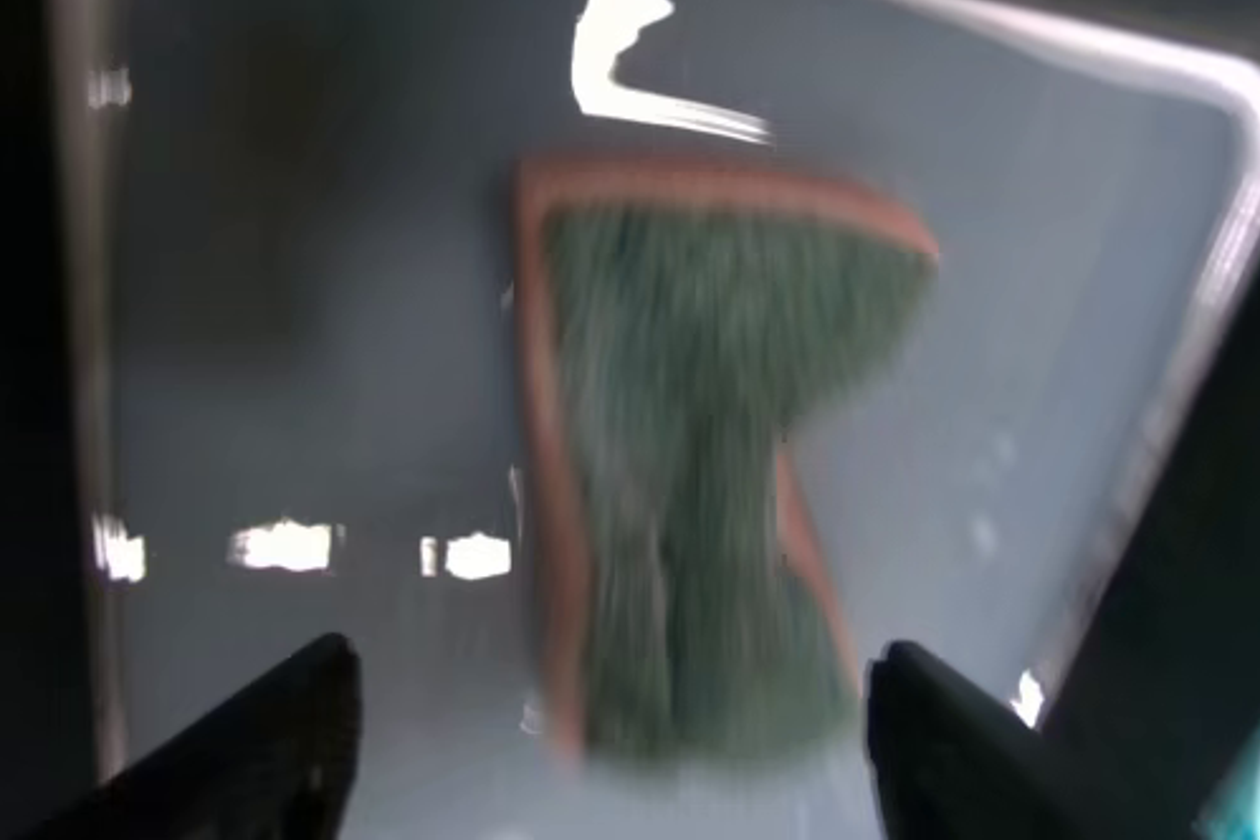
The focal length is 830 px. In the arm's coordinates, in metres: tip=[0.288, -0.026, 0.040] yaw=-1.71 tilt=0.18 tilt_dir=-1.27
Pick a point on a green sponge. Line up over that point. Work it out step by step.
Green sponge: at (704, 487)
Spot straight below the gripper: (573, 516)
Gap right in the image ≈ 0.021 m
Gap up in the image ≈ 0.004 m
Image right, in the arm's axes = (cos(yaw), sin(yaw)) = (cos(-1.71), sin(-1.71)) = (-0.139, -0.990)
Image up, in the arm's axes = (-sin(yaw), cos(yaw)) = (0.990, -0.139)
Move = gap right × image right + gap up × image up = 0.021 × (-0.139, -0.990) + 0.004 × (0.990, -0.139) = (0.001, -0.021) m
Goal = tip + move = (0.288, -0.026) + (0.001, -0.021) = (0.289, -0.047) m
Length of the move = √(0.001² + (-0.021)²) = 0.021 m
Lined up to begin with (within 0.02 m)? 0.021 ≥ 0.02, so no
